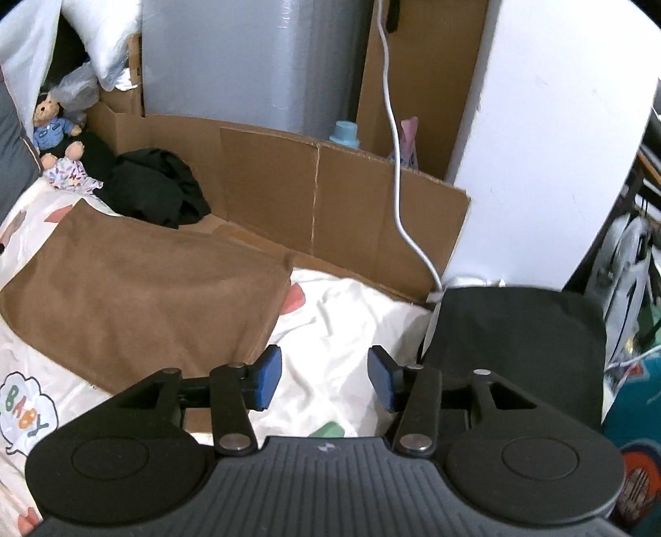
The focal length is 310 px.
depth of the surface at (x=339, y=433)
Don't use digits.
Thirty-three centimetres
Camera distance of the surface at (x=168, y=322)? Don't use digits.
Forty centimetres
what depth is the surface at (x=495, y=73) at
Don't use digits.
Twenty-five centimetres
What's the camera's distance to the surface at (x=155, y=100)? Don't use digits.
Fifty-eight centimetres
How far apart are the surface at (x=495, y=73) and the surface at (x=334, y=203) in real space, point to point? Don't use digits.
Thirty-two centimetres
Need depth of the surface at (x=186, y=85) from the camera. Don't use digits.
Fifty-two centimetres
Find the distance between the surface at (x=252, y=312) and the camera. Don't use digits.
Forty-two centimetres
